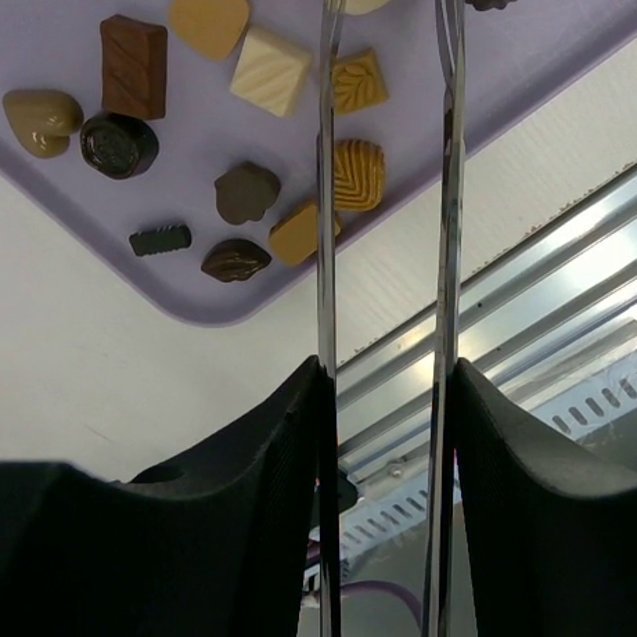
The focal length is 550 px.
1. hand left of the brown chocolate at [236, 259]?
No
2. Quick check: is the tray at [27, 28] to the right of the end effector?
No
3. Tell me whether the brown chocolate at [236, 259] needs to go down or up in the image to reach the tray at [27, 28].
Up
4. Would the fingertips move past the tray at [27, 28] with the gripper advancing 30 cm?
Yes
